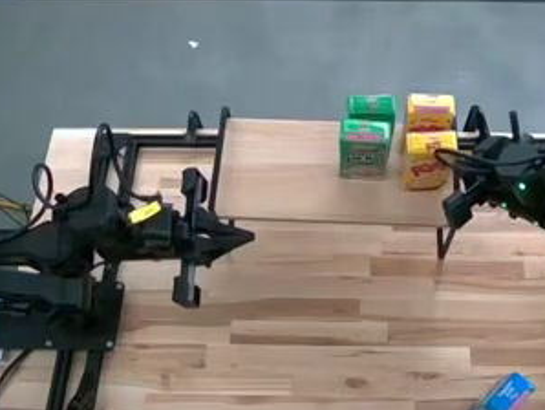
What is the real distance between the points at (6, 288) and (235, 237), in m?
0.371
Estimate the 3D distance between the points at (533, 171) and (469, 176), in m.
0.153
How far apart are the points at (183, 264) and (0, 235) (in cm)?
23.7
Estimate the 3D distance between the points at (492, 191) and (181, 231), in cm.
44.6
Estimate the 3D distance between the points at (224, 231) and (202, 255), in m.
0.042
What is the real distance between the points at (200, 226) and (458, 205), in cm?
36.6
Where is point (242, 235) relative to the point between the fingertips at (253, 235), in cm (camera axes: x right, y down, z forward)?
-1.4, 0.0, -0.6
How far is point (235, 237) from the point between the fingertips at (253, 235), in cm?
2.4
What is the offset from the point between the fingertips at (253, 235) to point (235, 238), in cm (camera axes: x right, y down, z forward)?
-2.3, 0.5, -0.7
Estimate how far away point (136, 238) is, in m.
0.755
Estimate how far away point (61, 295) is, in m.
0.891
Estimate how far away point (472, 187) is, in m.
0.867
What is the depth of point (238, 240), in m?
0.756
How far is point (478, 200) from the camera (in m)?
0.875
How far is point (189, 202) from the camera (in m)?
0.770
